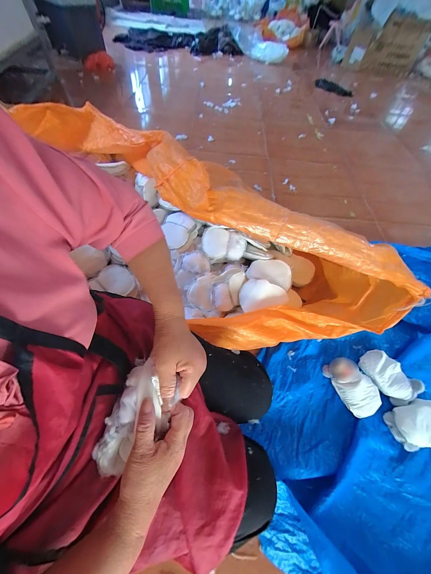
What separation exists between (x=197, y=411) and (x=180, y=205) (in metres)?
0.406

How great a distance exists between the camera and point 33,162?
190mm

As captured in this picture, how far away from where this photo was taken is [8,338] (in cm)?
16.6

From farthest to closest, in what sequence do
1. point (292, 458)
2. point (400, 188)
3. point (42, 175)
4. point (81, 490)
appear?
point (400, 188)
point (292, 458)
point (81, 490)
point (42, 175)

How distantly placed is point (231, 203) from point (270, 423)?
0.679 m

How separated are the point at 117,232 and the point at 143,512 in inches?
13.94

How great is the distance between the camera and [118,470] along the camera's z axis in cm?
29.1

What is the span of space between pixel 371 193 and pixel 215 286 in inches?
49.50

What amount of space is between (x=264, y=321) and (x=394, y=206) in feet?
4.276

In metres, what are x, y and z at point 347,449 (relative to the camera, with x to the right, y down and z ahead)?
(0.399, 0.491, 0.640)

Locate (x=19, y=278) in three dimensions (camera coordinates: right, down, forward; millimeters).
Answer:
(-173, -7, 186)

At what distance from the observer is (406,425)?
647mm

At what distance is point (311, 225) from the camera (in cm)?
48.0

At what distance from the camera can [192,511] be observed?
30.5 centimetres

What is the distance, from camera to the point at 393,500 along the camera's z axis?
597 mm

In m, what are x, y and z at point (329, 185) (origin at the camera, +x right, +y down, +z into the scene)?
(0.727, -0.648, 1.351)

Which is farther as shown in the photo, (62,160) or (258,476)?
(258,476)

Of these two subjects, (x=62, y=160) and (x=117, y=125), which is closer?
(x=62, y=160)

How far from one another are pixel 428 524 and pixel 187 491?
763mm

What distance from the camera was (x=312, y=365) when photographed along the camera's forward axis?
0.772 m

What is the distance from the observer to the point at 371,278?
0.676 metres

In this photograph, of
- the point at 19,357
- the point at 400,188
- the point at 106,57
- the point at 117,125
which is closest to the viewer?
the point at 19,357

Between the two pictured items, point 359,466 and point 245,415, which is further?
point 359,466
